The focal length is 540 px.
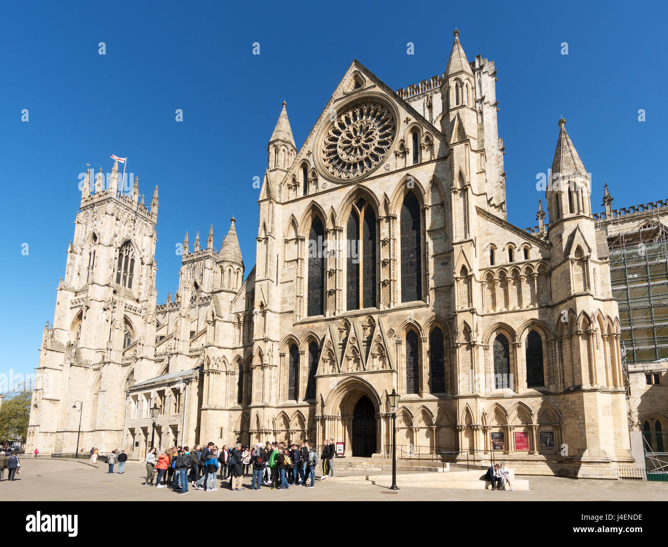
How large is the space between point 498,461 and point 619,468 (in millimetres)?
4903

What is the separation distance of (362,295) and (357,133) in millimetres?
10672

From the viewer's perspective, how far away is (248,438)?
33250mm

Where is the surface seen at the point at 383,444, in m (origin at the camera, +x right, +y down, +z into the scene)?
(2.49, 8.56, 27.30)

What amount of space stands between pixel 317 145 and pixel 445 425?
19475 millimetres

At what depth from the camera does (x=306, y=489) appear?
1827 cm

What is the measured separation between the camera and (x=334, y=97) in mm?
36312

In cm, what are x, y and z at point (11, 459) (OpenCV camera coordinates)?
(-1333, 769, 2248)

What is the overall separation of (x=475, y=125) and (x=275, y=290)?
15.3 m

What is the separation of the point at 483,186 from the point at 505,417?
12.3m

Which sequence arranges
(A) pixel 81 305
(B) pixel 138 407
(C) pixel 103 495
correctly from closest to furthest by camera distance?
(C) pixel 103 495
(B) pixel 138 407
(A) pixel 81 305

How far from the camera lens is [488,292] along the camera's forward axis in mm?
27312

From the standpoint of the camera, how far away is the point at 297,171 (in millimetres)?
36031

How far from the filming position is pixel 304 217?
114 feet

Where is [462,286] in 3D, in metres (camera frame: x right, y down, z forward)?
(6.33, 0.66, 26.88)

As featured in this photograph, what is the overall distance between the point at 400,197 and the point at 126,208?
5766cm

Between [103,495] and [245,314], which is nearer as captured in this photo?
[103,495]

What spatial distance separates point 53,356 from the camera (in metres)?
67.6

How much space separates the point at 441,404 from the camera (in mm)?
26797
